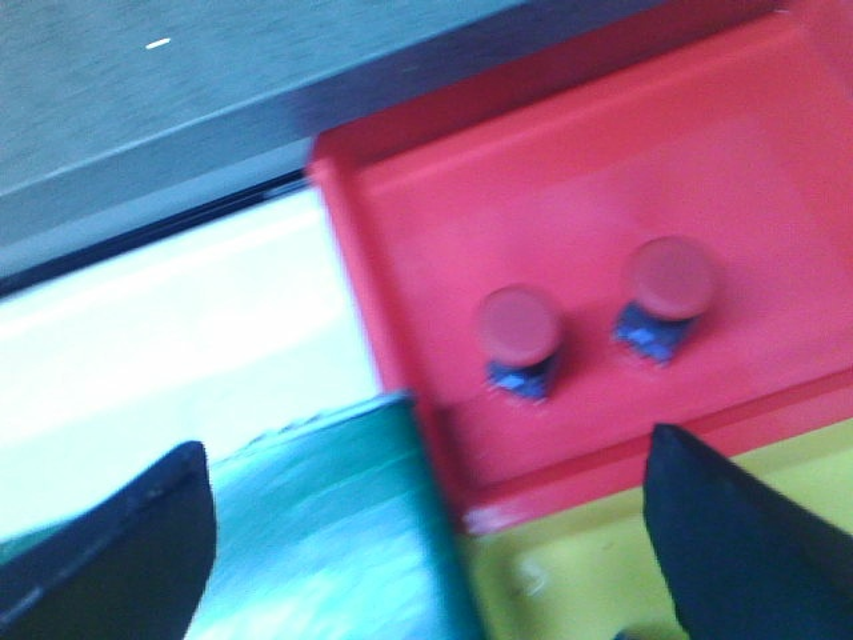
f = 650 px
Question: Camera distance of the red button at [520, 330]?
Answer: About 28.3 cm

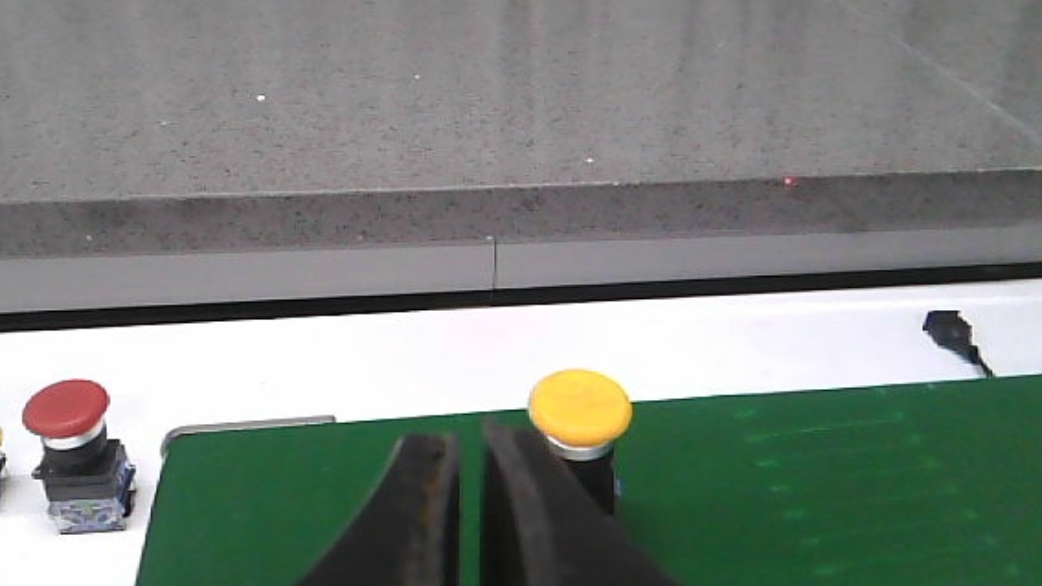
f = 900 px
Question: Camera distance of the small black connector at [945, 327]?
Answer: About 58.9 cm

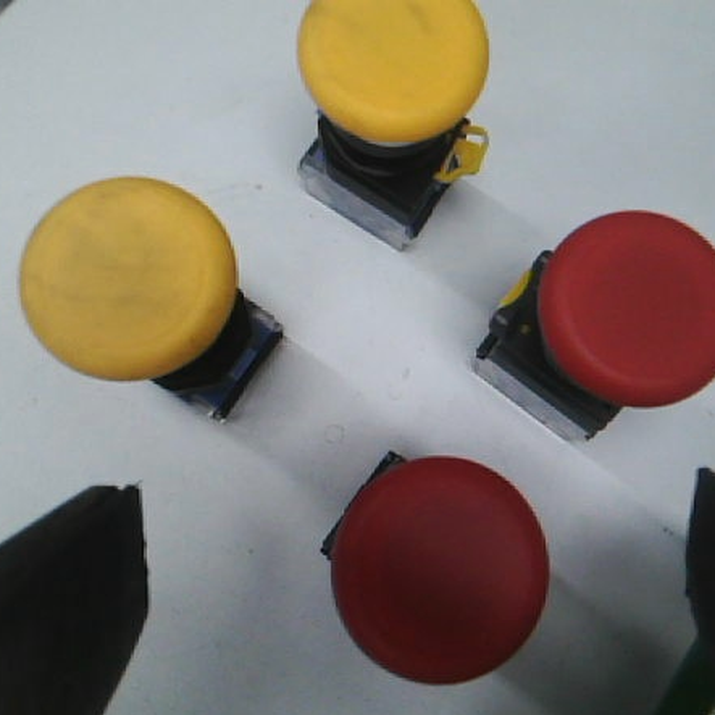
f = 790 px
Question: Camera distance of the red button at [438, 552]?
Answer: About 13.8 cm

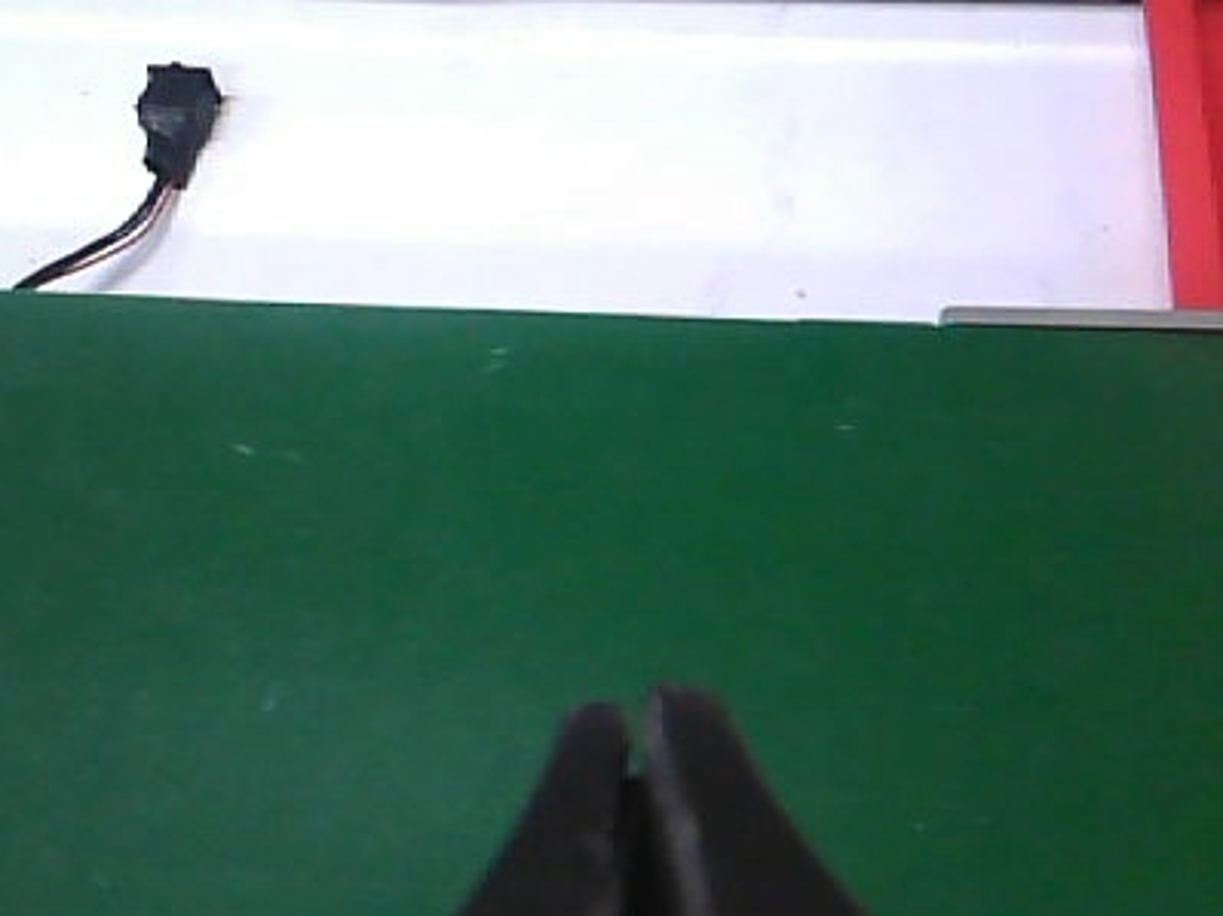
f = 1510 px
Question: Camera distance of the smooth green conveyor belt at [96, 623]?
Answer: About 31.5 cm

